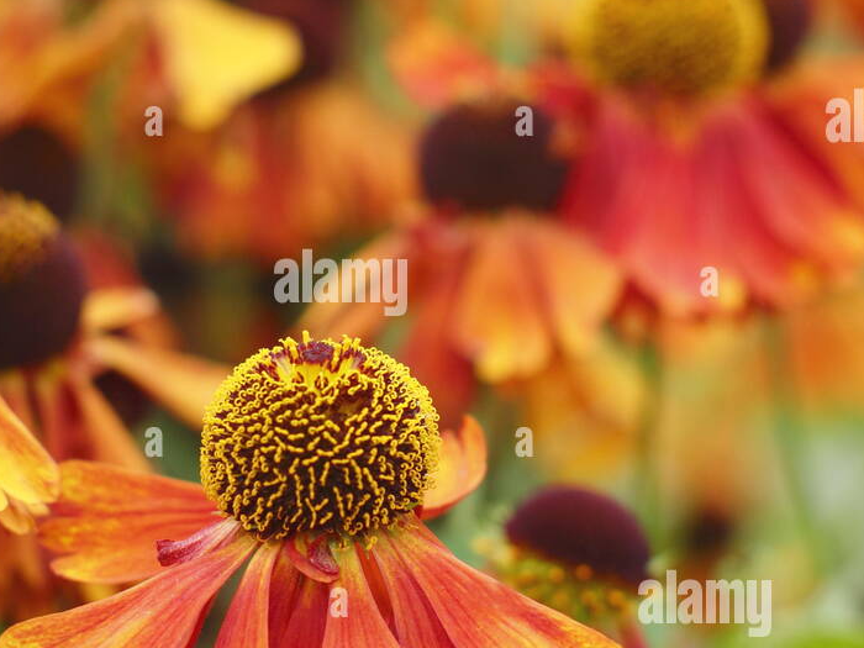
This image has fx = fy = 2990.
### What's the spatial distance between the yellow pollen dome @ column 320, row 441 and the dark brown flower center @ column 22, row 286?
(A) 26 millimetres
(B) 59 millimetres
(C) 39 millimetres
B

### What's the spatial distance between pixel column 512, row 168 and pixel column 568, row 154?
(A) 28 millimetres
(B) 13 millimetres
B

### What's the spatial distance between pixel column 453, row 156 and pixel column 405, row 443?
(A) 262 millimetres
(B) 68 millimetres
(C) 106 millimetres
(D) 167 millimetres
C

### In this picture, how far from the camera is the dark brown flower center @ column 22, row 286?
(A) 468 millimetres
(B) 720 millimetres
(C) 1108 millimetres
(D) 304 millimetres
D

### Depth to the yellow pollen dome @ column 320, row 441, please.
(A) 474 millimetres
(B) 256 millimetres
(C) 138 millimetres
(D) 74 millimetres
B

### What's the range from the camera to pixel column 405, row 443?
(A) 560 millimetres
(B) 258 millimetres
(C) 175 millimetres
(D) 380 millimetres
B

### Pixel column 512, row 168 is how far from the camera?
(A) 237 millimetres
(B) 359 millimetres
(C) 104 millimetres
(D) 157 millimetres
B

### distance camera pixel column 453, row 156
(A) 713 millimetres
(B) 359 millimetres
B

